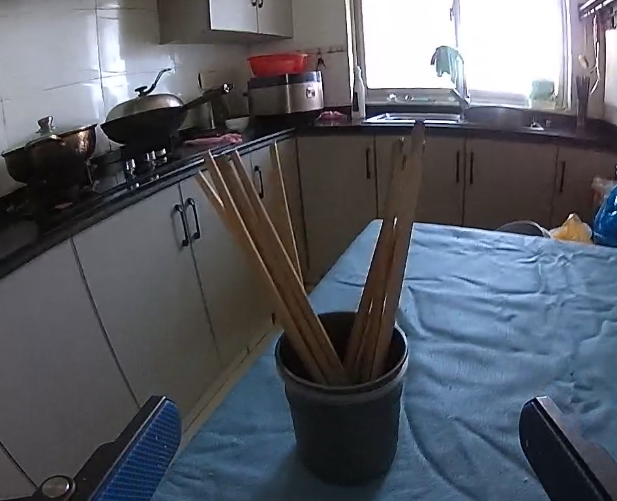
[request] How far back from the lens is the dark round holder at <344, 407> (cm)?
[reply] 20.9cm
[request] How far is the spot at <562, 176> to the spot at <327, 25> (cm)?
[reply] 144.2cm
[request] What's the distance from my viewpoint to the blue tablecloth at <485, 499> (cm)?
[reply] 21.3cm
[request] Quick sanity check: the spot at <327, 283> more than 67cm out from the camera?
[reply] nope
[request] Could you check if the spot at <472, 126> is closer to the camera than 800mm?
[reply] nope
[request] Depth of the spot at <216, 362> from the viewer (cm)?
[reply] 133.0cm
